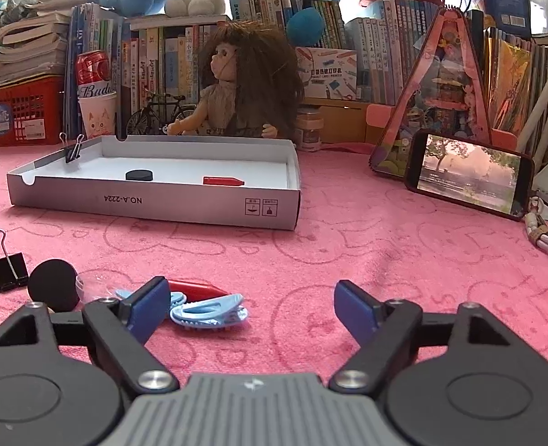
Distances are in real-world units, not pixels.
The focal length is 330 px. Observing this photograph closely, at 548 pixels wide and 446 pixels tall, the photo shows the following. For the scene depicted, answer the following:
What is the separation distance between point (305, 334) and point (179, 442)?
0.135 m

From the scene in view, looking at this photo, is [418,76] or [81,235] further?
[418,76]

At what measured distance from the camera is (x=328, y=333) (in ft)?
0.564

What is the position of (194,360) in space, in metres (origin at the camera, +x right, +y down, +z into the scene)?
(-0.037, 0.066, 0.148)

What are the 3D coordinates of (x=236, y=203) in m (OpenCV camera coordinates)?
(-0.031, -0.016, 0.274)

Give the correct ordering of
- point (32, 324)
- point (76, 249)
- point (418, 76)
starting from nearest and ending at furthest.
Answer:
point (32, 324) < point (76, 249) < point (418, 76)

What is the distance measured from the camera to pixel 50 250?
0.717 feet

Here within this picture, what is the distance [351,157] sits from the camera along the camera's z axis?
56.6 centimetres

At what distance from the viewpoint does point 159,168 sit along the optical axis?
431 millimetres

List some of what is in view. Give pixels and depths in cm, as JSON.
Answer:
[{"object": "red crayon", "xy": [196, 287], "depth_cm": 18.7}, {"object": "phone", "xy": [470, 175], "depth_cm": 36.2}]

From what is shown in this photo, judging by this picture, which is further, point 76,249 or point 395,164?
point 395,164

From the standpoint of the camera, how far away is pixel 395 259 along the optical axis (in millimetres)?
247

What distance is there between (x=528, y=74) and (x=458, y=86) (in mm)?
332

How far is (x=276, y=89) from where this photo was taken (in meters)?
0.486

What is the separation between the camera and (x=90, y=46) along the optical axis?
548 mm

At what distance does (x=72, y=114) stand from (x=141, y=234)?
1.719ft

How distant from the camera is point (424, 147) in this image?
395 mm

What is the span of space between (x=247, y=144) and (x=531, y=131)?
1.757ft
